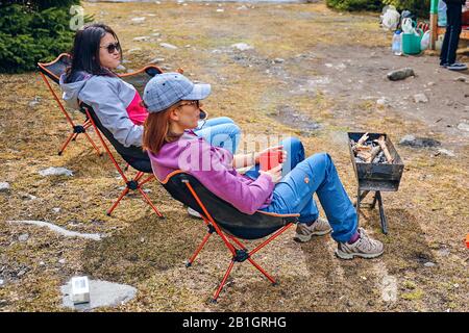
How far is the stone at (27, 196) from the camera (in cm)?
494.5
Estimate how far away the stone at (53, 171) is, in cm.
542.4
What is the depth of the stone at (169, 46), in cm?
1049.2
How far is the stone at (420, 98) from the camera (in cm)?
774.6
